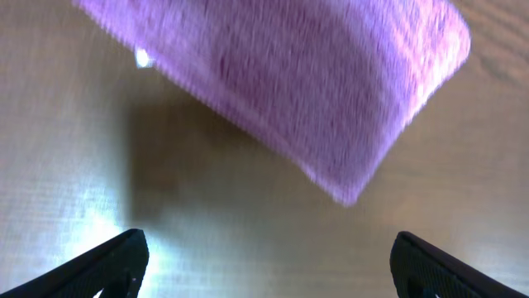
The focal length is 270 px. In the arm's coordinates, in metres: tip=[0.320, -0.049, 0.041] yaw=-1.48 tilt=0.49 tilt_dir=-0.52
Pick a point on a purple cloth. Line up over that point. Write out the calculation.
Purple cloth: pixel (320, 70)
Where the gripper would land: (235, 205)
Error right in the image ≈ 0.027 m
Error up in the image ≈ 0.065 m
Image right, in the arm's axes = (cos(yaw), sin(yaw)) = (cos(-1.48), sin(-1.48)) = (0.091, -0.996)
Image up, in the arm's axes = (-sin(yaw), cos(yaw)) = (0.996, 0.091)
Move = error right · image right + error up · image up = 0.027 · (0.091, -0.996) + 0.065 · (0.996, 0.091) = (0.067, -0.021) m
New position = tip + move = (0.320, -0.049) + (0.067, -0.021) = (0.387, -0.070) m
Length of the move = √(0.067² + (-0.021)²) = 0.070 m
Lined up before moving (within 0.02 m)? 0.070 ≥ 0.02, so no
